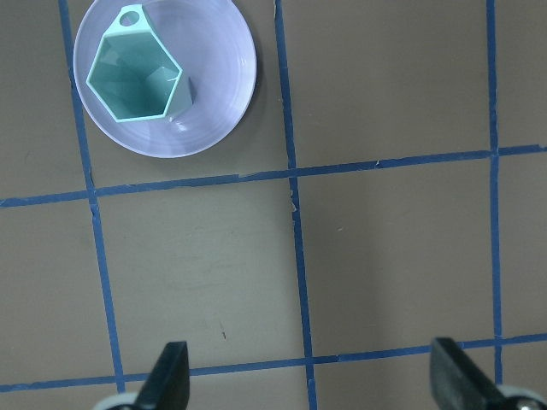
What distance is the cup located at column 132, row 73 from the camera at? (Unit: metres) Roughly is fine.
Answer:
The camera is 0.43 m from the cup located at column 132, row 73.
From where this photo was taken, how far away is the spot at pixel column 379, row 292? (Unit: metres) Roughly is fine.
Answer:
0.49 m.
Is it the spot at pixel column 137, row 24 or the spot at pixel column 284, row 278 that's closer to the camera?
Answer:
The spot at pixel column 137, row 24 is nearer.
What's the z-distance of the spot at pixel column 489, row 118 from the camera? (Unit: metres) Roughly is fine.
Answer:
That's 0.47 m.
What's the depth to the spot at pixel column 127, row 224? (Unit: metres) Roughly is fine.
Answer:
0.48 m.
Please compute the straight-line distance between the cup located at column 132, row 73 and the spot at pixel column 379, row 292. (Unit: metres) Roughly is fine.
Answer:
The distance is about 0.39 m.
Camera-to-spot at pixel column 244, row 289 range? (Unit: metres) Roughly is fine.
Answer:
It's roughly 0.49 m from the lens.
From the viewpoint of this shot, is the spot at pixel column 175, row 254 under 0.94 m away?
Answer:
yes
